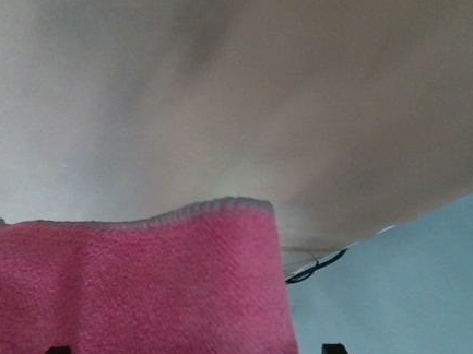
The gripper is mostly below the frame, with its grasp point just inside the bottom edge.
How far should the end effector advance along its axis to be level with the cloth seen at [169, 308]? I need it in cm. Round it. Digits only.
Answer: 2
Can you confirm the jaws are lined up with the cloth to within 3.1 centimeters? Write 1 for yes and 0 for no.
Answer: 1
